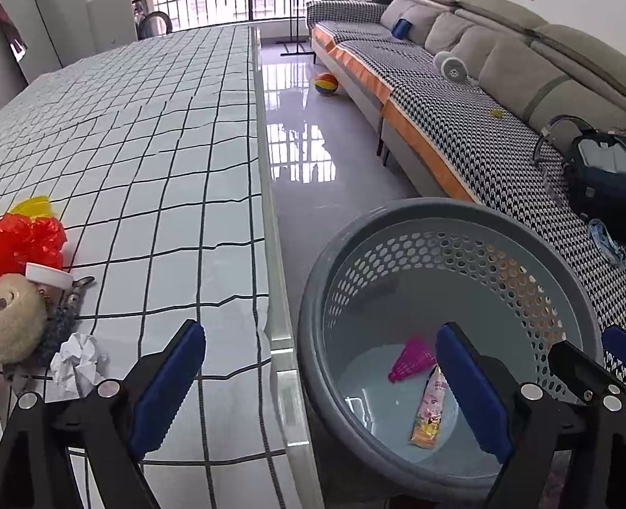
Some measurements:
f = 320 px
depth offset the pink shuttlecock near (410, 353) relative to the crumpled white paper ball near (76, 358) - 29.7 cm
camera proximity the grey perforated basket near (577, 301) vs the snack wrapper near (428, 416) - The grey perforated basket
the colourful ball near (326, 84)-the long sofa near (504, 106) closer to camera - The long sofa
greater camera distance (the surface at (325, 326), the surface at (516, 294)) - The surface at (516, 294)
